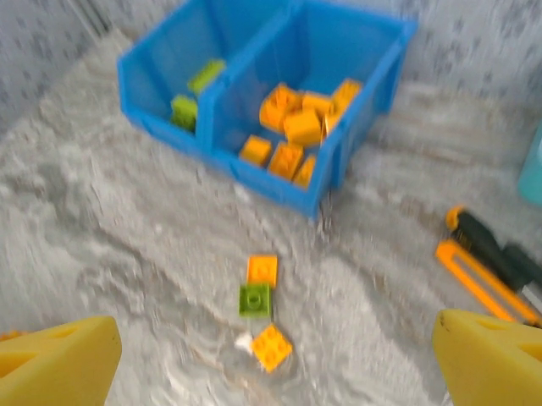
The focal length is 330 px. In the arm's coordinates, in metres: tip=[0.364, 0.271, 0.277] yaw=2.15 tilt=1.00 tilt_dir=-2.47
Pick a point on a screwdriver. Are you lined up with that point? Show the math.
Screwdriver: at (509, 262)
Where the gripper would land if it went straight down: (317, 381)
Error right in the picture ≈ 0.196 m
Error up in the picture ≈ 0.095 m
Picture right, in the arm's axes = (cos(yaw), sin(yaw)) = (cos(2.15), sin(2.15)) = (-0.547, 0.837)
Picture up, in the arm's axes = (-sin(yaw), cos(yaw)) = (-0.837, -0.547)
Move = error right × picture right + error up × picture up = 0.196 × (-0.547, 0.837) + 0.095 × (-0.837, -0.547) = (-0.187, 0.112) m
Goal = tip + move = (0.364, 0.271) + (-0.187, 0.112) = (0.177, 0.383) m
Distance to move = √((-0.187)² + 0.112²) = 0.218 m
Lined up (within 0.02 m)? 0.218 ≥ 0.02, so no
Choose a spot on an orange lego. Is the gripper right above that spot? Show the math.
Orange lego: at (272, 348)
Where the gripper would land if it went straight down: (317, 381)
Error right in the picture ≈ -0.041 m
Error up in the picture ≈ 0.029 m
Picture right, in the arm's axes = (cos(yaw), sin(yaw)) = (cos(2.15), sin(2.15)) = (-0.547, 0.837)
Picture up, in the arm's axes = (-sin(yaw), cos(yaw)) = (-0.837, -0.547)
Move = error right × picture right + error up × picture up = -0.041 × (-0.547, 0.837) + 0.029 × (-0.837, -0.547) = (-0.002, -0.050) m
Goal = tip + move = (0.364, 0.271) + (-0.002, -0.050) = (0.362, 0.221) m
Distance to move = √((-0.002)² + (-0.050)²) = 0.050 m
Lined up (within 0.02 m)? 0.050 ≥ 0.02, so no
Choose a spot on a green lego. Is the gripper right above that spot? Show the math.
Green lego: at (255, 295)
Where the gripper would land if it went straight down: (317, 381)
Error right in the picture ≈ -0.056 m
Error up in the picture ≈ 0.079 m
Picture right, in the arm's axes = (cos(yaw), sin(yaw)) = (cos(2.15), sin(2.15)) = (-0.547, 0.837)
Picture up, in the arm's axes = (-sin(yaw), cos(yaw)) = (-0.837, -0.547)
Move = error right × picture right + error up × picture up = -0.056 × (-0.547, 0.837) + 0.079 × (-0.837, -0.547) = (-0.035, -0.090) m
Goal = tip + move = (0.364, 0.271) + (-0.035, -0.090) = (0.329, 0.181) m
Distance to move = √((-0.035)² + (-0.090)²) = 0.097 m
Lined up (within 0.02 m)? 0.097 ≥ 0.02, so no
